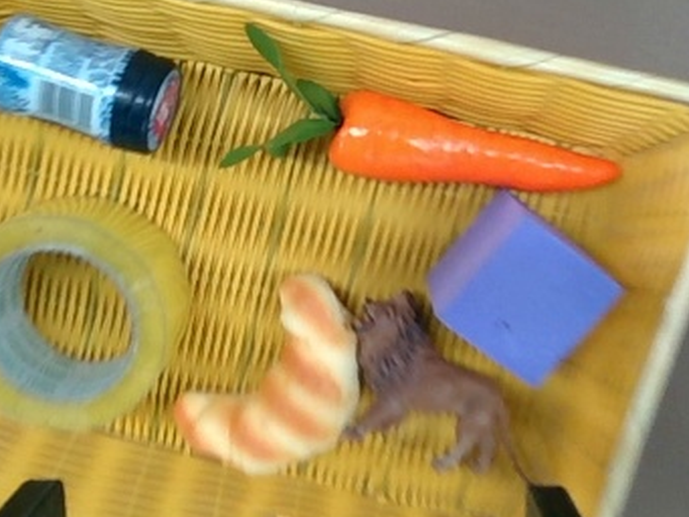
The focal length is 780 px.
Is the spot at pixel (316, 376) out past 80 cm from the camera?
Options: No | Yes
No
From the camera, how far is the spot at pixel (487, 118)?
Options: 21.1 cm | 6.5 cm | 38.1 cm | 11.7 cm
38.1 cm
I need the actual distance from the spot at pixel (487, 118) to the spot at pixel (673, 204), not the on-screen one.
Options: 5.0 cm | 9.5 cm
9.5 cm
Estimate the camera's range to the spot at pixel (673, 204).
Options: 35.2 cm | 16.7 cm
35.2 cm
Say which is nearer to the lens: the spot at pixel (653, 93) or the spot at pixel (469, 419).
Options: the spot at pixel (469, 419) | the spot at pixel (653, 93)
the spot at pixel (653, 93)
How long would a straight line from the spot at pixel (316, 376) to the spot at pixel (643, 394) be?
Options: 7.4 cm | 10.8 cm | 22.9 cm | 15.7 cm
15.7 cm
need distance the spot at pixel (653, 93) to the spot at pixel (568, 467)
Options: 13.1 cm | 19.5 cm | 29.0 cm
19.5 cm
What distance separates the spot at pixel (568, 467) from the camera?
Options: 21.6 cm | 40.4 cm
40.4 cm
